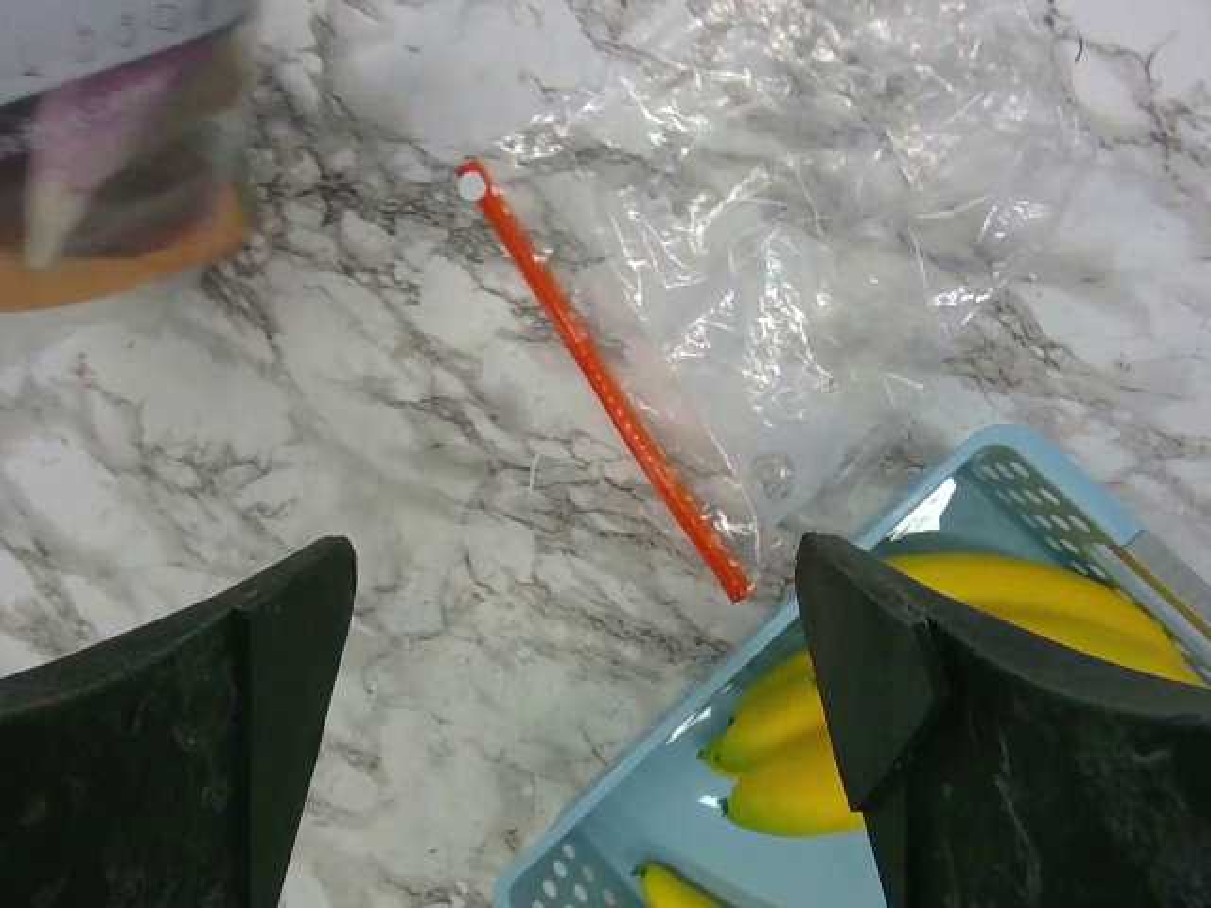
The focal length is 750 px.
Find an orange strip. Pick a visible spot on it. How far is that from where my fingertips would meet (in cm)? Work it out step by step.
Where the fingertips would meet: pixel (574, 549), depth ≈ 14.9 cm
Orange strip: pixel (561, 313), depth ≈ 38.4 cm
Ahead = object depth - fingertip depth = 38.4 - 14.9 = 23.5 cm
Right of the fingertips ≈ -1.8 cm
Down from the fingertips ≈ -9.3 cm
Straight-line distance = √(ahead² + right² + down²) = √(23.5² + (-1.8)² + (-9.3)²) = 25.3 cm
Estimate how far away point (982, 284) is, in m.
0.354
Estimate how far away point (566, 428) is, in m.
0.393
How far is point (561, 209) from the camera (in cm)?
39.4
